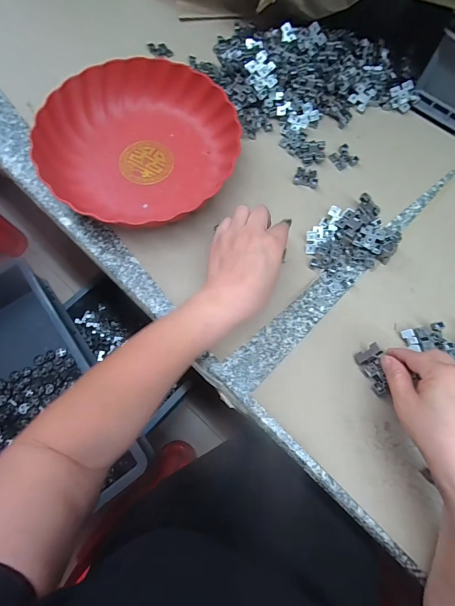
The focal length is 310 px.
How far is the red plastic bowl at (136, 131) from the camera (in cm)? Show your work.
Opposite edges: (31, 142), (241, 142)
Real size ≈ 27.3 cm
Apparent size = 241 - 31 = 210 px
Depth = focal length * real size / apparent size = 310 * 27.3 / 210 = 40.3 cm
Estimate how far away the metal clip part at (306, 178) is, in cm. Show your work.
Opposite edges: (293, 176), (318, 181)
Real size ≈ 3.4 cm
Apparent size = sqrt((318 - 293)^2 + (181 - 176)^2) = 25 px
Depth = focal length * real size / apparent size = 310 * 3.4 / 25 = 42.2 cm
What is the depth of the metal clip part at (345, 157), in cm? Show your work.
Opposite edges: (339, 146), (356, 165)
Real size ≈ 3.5 cm
Apparent size = sqrt((356 - 339)^2 + (165 - 146)^2) = 25 px
Depth = focal length * real size / apparent size = 310 * 3.5 / 25 = 43.4 cm
